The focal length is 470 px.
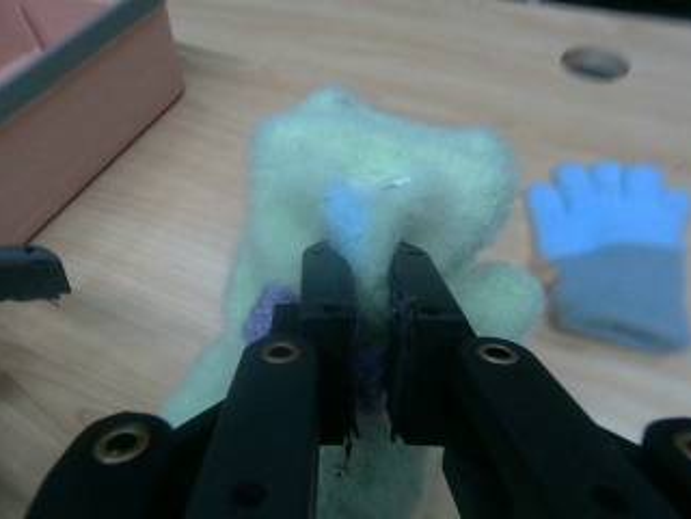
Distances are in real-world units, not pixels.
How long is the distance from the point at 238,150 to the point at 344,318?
275mm

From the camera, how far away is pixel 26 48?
1.307ft

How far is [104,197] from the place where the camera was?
297 millimetres

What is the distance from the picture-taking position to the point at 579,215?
0.897 ft

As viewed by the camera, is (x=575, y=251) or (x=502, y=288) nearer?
(x=502, y=288)

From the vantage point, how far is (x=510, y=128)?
334 millimetres

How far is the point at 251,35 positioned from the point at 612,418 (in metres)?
0.396

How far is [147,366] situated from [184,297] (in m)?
0.042

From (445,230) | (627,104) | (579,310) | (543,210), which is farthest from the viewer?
(627,104)

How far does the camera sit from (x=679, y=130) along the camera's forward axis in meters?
0.330

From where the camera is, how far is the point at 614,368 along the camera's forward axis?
227 millimetres

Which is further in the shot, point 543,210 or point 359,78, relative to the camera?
point 359,78

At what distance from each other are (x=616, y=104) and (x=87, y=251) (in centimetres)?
37.3

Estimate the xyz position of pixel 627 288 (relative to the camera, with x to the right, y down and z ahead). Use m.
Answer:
(0.136, 0.014, 0.236)

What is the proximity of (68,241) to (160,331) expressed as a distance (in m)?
0.095

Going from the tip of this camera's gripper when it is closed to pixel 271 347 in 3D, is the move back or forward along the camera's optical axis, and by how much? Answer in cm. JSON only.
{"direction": "back", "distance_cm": 4.3}

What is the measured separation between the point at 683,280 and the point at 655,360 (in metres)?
0.045

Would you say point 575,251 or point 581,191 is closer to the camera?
point 575,251

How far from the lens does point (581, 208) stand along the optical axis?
0.276 metres

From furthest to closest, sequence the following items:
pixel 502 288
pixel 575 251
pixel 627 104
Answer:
1. pixel 627 104
2. pixel 575 251
3. pixel 502 288

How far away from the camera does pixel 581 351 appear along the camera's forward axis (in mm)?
233

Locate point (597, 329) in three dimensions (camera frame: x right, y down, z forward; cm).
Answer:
(11.7, 3.3, 22.7)

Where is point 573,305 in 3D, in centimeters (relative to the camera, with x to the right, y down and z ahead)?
(10.7, 2.2, 22.9)

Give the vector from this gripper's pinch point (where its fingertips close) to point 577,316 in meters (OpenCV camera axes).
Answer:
(0.106, 0.020, 0.113)

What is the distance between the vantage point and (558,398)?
6.2 centimetres

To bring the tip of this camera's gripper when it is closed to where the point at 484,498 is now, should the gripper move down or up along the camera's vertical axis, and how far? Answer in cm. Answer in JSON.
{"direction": "down", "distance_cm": 2.5}

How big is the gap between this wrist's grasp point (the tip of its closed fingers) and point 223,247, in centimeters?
17.5
